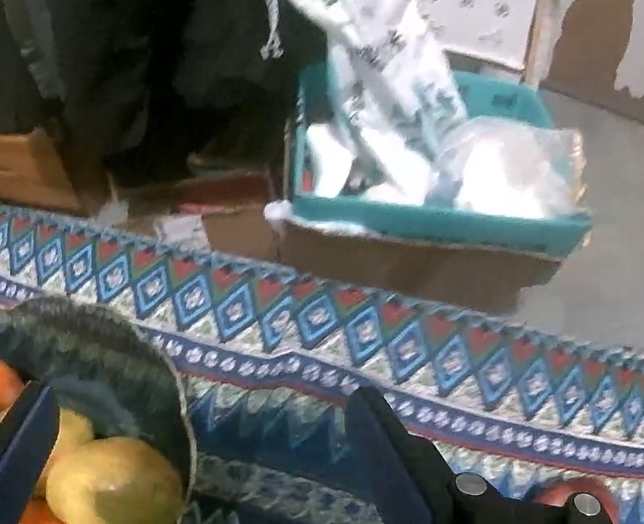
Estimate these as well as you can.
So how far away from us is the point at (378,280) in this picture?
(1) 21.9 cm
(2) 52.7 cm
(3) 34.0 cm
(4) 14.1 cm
2
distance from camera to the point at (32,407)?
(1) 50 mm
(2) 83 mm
2
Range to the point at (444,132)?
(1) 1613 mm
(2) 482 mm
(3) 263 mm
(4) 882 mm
2
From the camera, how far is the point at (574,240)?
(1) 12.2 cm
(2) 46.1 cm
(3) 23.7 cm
2
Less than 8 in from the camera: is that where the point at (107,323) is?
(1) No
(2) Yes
1
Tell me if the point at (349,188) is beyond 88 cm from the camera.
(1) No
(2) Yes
1
